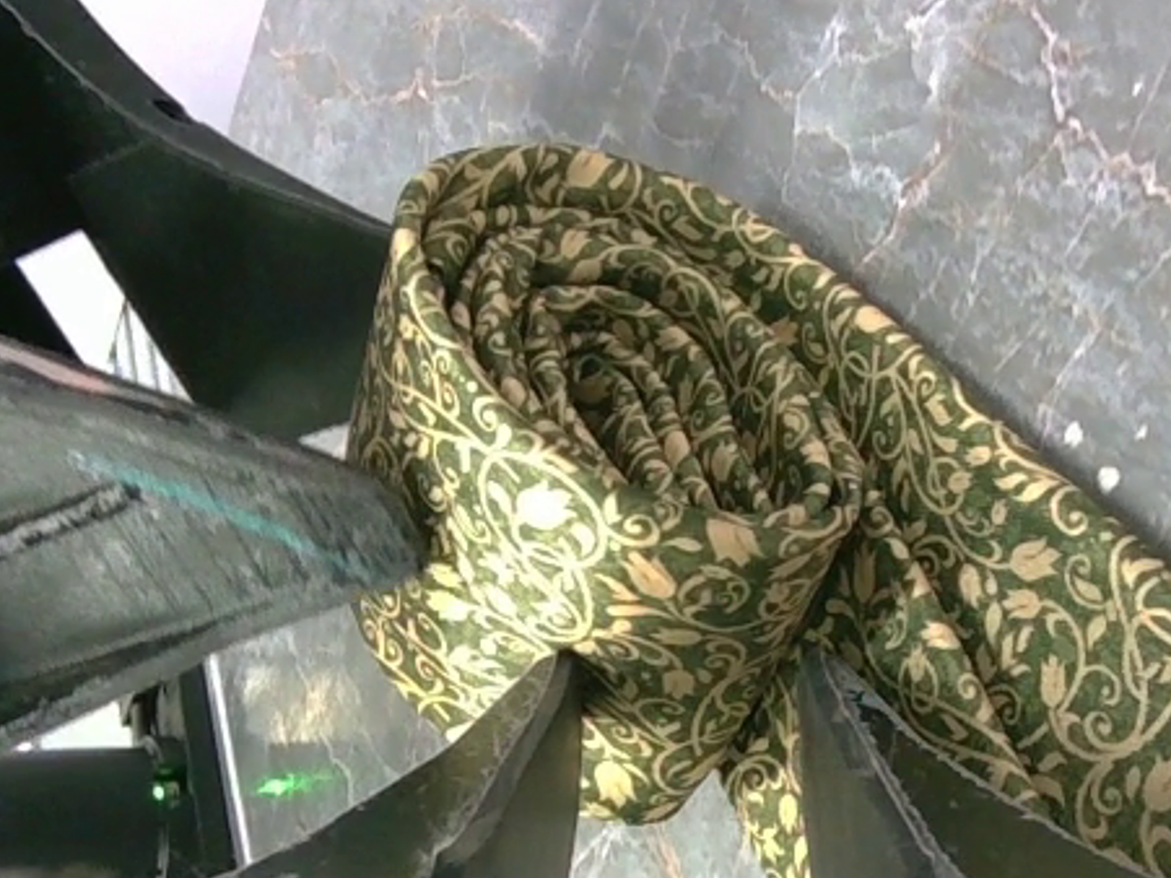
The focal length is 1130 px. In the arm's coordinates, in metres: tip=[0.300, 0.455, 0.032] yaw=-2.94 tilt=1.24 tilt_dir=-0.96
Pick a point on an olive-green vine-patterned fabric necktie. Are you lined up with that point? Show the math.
Olive-green vine-patterned fabric necktie: at (702, 471)
Spot straight below the gripper: (688, 678)
Offset right in the picture ≈ 0.005 m
Offset up in the picture ≈ 0.026 m
Picture right, in the arm's axes = (cos(yaw), sin(yaw)) = (cos(-2.94), sin(-2.94)) = (-0.980, -0.200)
Picture up, in the arm's axes = (-sin(yaw), cos(yaw)) = (0.200, -0.980)
Move = offset right * picture right + offset up * picture up = 0.005 * (-0.980, -0.200) + 0.026 * (0.200, -0.980) = (0.000, -0.026) m
Target = tip + move = (0.300, 0.455) + (0.000, -0.026) = (0.300, 0.429) m
Length of the move = sqrt(0.000^2 + (-0.026)^2) = 0.026 m
Lined up (within 0.02 m)? 0.026 >= 0.02, so no
